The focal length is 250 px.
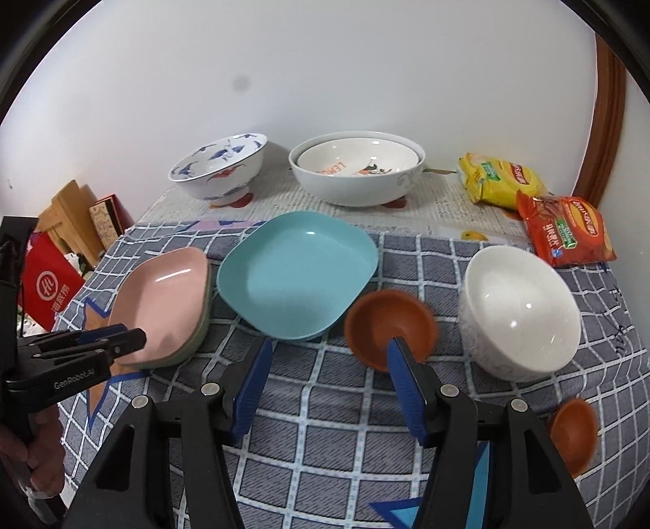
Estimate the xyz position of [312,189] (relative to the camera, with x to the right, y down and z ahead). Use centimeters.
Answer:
(-2.3, -11.3, 30.8)

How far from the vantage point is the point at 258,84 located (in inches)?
13.53

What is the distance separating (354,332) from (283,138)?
0.401m

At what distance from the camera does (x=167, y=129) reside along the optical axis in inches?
15.97

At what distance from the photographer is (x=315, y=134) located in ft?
1.350

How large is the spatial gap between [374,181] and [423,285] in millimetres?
127

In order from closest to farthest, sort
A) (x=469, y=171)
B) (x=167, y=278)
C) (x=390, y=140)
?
(x=167, y=278)
(x=469, y=171)
(x=390, y=140)

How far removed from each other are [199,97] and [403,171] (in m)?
0.435

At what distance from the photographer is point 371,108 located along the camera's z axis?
0.362 meters

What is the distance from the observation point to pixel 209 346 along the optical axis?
7.98 inches

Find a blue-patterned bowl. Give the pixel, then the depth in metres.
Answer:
(222,169), 0.303 metres

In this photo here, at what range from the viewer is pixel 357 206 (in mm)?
312

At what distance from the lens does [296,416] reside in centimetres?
16.3

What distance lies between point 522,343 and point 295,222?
0.273 meters

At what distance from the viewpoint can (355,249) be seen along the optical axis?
0.843 ft

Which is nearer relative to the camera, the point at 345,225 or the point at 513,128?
the point at 345,225

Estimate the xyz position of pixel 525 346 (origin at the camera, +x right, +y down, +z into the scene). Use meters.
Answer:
(0.176, 0.062, 0.170)

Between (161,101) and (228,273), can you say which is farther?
(161,101)
